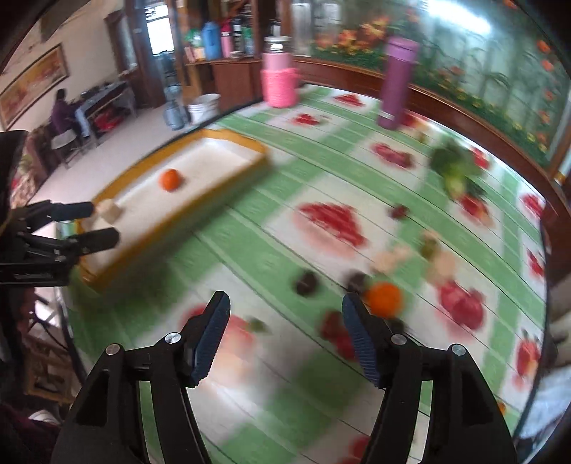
- the spot at <147, 145> observed depth: 1.899 m
- the spot at <294, 145> camera distance: 0.358 m
- point-to-point distance the spot at <236, 108>–the spot at <294, 145>: 0.228 m
- camera depth of the spot at <204, 323>: 0.084 m
